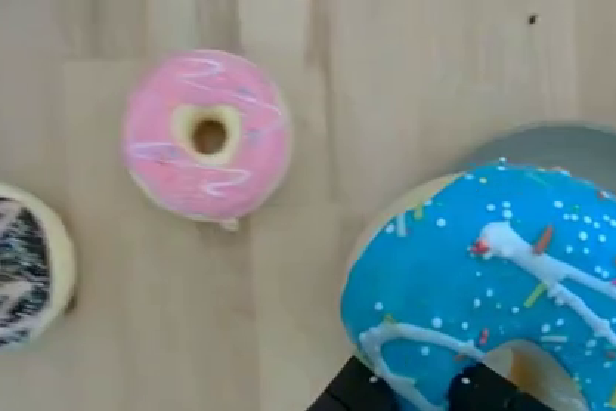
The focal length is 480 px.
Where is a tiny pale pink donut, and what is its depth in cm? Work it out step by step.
Pixel: (204, 83)
Edge pixels: (198, 217), (218, 50)
Apparent span = √((218 - 198)² + (217 - 50)²) = 168 px
True span ≈ 8.1 cm
Depth = focal length × true span / apparent span = 480 × 8.1 / 168 = 23.1 cm
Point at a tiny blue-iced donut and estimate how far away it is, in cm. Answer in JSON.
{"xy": [510, 256], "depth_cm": 8.1}
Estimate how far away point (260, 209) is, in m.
0.259
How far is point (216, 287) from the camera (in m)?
0.260
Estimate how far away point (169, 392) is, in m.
0.261
